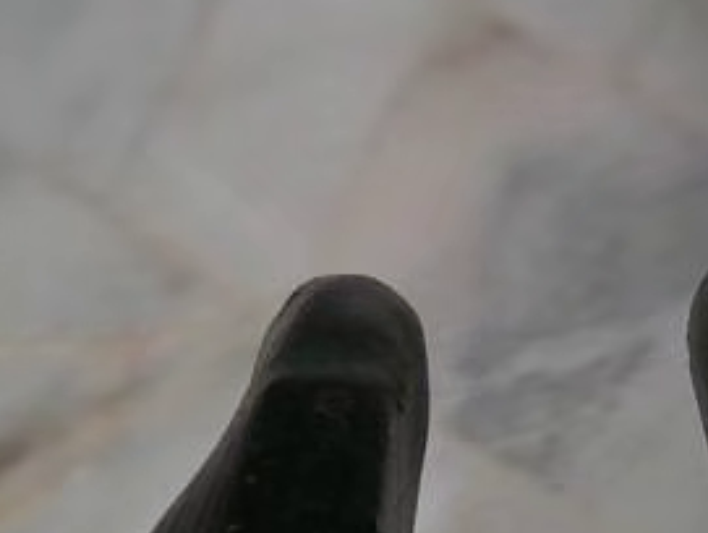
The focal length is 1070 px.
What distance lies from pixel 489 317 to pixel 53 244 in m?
0.312

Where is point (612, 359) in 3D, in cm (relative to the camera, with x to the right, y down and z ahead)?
(16.3, 5.9, 65.5)

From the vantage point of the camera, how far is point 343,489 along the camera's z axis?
0.065 meters

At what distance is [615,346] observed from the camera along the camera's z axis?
2.152ft

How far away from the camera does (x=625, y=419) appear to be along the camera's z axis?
64.6 cm

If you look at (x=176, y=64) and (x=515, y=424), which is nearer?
(x=515, y=424)

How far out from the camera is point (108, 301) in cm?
73.8

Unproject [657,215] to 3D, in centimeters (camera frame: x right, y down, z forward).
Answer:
(19.7, -3.2, 67.1)

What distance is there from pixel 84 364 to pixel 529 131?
13.04 inches

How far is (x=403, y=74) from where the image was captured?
73.3cm

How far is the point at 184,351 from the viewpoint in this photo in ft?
2.328

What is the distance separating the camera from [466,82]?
0.723 metres

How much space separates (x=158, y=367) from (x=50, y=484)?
0.100 metres

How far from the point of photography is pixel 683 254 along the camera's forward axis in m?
0.662

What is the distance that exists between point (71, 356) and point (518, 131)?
1.089ft

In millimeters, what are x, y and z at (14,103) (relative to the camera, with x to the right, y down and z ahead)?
(-247, -119, 818)

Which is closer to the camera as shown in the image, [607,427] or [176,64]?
[607,427]

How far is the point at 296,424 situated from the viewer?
7.2cm

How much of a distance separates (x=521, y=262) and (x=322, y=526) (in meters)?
0.626
